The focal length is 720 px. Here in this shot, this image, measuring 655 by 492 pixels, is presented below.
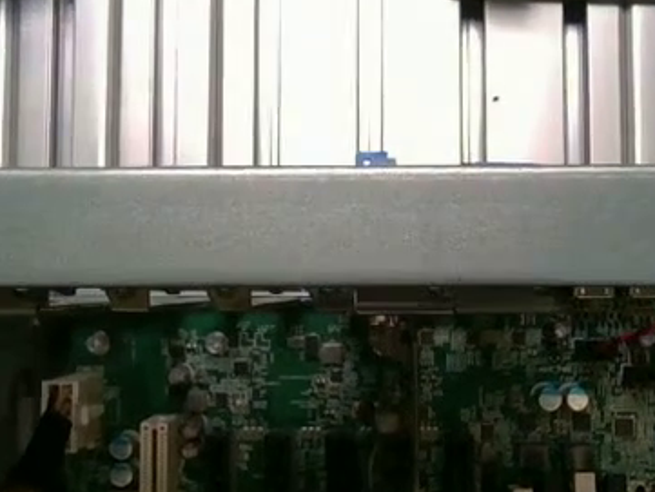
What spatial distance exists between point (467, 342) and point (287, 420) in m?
0.068

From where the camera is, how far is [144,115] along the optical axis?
0.276 m

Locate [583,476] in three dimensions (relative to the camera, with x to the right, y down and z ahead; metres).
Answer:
(0.082, 0.074, 0.223)

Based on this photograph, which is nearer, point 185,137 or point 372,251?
point 372,251

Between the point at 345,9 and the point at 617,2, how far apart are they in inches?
4.13

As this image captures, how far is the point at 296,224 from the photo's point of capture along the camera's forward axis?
0.099 meters

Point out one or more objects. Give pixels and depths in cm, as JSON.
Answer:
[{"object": "motherboard", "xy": [323, 418], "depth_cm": 24.7}]

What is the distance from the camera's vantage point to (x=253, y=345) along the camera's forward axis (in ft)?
0.820

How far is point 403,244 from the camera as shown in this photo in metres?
0.098

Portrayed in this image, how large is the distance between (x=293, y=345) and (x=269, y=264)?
0.153 m

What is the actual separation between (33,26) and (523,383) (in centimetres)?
22.8

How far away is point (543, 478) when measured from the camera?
0.231m

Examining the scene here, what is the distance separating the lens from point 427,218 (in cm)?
9.8

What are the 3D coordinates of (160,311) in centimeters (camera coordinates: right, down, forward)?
(-5.8, 2.3, 25.2)

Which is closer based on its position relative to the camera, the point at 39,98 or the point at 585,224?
the point at 585,224

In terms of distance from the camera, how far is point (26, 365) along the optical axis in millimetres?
238

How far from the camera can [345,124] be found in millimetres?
272

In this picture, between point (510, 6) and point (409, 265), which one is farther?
point (510, 6)
